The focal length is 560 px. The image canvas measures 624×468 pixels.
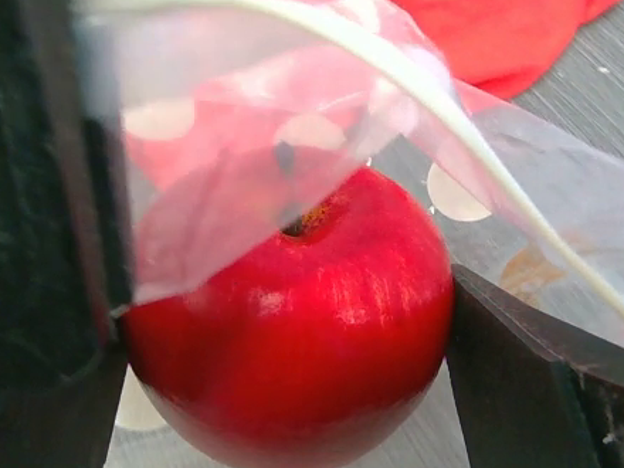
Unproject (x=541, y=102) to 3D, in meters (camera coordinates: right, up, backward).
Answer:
(0.140, 0.080, -0.340)

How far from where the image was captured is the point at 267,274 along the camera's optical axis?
0.336 ft

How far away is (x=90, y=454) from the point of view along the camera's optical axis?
0.378 feet

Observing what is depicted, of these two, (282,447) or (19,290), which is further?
(282,447)

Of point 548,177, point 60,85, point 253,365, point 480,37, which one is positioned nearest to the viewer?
point 60,85

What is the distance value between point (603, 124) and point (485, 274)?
0.419 ft

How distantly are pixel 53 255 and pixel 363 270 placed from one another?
6.5 centimetres

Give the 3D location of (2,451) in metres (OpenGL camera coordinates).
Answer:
(-0.045, -0.032, -0.080)

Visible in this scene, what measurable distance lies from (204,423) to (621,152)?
12.03 inches

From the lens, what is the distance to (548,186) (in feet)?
0.985

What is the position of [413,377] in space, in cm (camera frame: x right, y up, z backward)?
(2.0, -2.9, -11.4)

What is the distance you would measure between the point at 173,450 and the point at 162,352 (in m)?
0.167

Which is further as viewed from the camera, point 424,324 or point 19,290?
point 424,324

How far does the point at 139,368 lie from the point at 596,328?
239 millimetres

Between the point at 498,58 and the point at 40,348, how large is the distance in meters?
0.332

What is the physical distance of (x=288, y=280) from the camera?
102 millimetres

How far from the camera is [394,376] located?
0.110 meters

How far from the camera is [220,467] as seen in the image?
0.251 meters

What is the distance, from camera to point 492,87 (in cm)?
33.5

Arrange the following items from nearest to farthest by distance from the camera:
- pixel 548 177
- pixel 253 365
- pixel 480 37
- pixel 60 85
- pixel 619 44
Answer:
pixel 60 85
pixel 253 365
pixel 548 177
pixel 480 37
pixel 619 44

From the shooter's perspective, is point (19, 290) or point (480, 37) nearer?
point (19, 290)

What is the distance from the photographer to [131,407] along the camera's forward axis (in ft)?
0.859

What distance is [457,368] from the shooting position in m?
0.134
